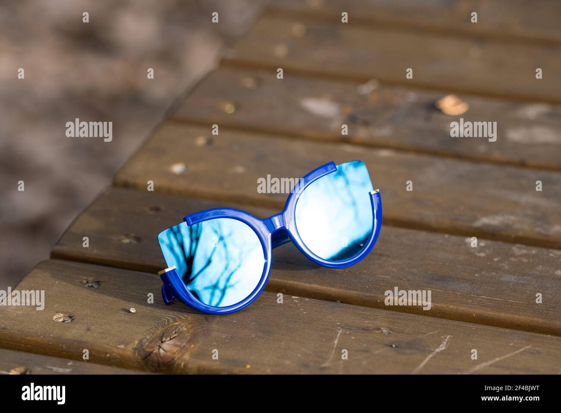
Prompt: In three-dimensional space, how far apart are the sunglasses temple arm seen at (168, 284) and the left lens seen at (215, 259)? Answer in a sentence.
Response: From the sunglasses temple arm seen at (168, 284) to the left lens seen at (215, 259) it is 3.3 cm.

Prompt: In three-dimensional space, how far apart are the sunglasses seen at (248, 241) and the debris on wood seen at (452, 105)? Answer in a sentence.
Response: From the sunglasses seen at (248, 241) to the debris on wood seen at (452, 105) it is 31.4 cm.

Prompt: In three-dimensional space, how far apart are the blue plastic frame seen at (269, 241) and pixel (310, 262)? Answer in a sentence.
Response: From the blue plastic frame seen at (269, 241) to pixel (310, 262) it is 4.9 cm.

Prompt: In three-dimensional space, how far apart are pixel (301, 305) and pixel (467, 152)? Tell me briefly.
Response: From pixel (301, 305) to pixel (467, 152) it is 24.1 cm.

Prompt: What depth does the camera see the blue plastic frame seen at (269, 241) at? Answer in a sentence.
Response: The z-distance from the camera to the blue plastic frame seen at (269, 241) is 63.2 cm.

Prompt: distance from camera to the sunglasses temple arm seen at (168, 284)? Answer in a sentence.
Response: Seen from the camera, the sunglasses temple arm seen at (168, 284) lies at a depth of 60.4 cm.

